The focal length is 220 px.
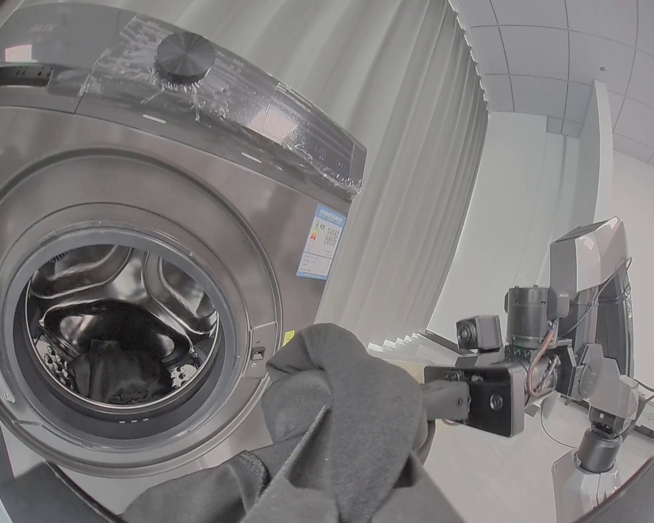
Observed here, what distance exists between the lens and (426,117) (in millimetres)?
1136

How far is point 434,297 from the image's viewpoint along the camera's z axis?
6.941 ft

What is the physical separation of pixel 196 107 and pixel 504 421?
36.4 centimetres

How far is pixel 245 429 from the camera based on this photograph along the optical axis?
0.330 meters

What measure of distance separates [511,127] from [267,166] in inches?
123.28

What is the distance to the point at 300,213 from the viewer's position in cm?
30.4

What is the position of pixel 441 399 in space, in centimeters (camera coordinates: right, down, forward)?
(7.9, 9.6, 12.4)

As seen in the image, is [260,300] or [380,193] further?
[380,193]

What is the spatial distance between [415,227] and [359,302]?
638mm

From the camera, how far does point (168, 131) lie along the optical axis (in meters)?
0.174

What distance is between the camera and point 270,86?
0.227m

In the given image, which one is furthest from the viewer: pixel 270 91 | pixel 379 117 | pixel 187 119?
pixel 379 117

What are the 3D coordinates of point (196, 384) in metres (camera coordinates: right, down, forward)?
(-0.230, 0.204, 0.319)

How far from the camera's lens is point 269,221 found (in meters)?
0.278

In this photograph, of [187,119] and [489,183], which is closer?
[187,119]

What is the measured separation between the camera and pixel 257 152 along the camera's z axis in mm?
239

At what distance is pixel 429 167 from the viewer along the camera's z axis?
1.308m

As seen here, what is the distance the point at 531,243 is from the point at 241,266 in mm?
2593

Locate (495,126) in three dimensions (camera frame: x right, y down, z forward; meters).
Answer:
(1.961, -1.697, 2.032)

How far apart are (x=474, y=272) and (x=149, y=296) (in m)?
2.523

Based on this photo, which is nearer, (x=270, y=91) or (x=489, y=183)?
(x=270, y=91)

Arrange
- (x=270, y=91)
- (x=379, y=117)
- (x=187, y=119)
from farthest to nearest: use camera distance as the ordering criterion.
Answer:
(x=379, y=117) → (x=270, y=91) → (x=187, y=119)

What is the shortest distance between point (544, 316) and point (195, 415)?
1.536 ft
